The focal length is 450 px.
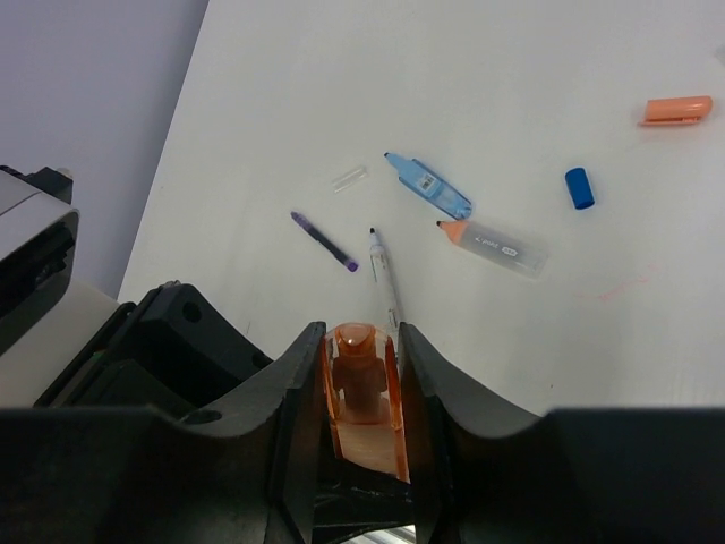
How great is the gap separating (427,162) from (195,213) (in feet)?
1.112

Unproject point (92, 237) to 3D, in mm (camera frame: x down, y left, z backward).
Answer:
(-58, 407, -651)

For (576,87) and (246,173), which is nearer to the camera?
(576,87)

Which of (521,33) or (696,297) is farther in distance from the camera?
(521,33)

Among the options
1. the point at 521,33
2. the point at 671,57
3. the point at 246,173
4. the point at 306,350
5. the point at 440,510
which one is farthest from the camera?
the point at 246,173

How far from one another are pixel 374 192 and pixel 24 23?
49.7cm

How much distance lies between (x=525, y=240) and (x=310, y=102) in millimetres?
319

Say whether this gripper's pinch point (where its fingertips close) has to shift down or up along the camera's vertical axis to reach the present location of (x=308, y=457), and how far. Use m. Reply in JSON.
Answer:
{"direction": "down", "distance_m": 0.022}

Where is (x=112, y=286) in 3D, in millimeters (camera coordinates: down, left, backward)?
(15, 396, -686)

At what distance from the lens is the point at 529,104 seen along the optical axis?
397 mm

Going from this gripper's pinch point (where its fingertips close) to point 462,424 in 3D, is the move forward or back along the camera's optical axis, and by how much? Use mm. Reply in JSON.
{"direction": "back", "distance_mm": 82}

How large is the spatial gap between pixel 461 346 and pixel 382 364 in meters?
0.250

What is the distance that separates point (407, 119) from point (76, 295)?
0.383 meters

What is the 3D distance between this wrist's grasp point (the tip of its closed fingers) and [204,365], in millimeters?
57

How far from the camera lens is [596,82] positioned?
1.219ft

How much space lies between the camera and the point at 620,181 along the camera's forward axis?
0.346 meters

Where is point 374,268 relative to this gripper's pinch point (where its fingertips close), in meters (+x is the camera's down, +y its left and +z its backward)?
(-0.028, -0.009, -0.279)

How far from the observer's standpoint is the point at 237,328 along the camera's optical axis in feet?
1.696

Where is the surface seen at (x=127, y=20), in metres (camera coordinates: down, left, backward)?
(-0.378, 0.354, -0.647)

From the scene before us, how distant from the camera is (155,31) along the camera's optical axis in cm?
68.3

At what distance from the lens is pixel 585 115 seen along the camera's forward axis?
0.370m

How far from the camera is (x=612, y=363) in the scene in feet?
1.053

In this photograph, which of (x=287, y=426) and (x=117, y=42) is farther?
(x=117, y=42)

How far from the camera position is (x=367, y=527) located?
162 mm

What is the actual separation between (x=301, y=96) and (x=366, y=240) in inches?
8.91

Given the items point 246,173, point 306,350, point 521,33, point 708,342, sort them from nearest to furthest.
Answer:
point 306,350 < point 708,342 < point 521,33 < point 246,173

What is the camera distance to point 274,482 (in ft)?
0.214
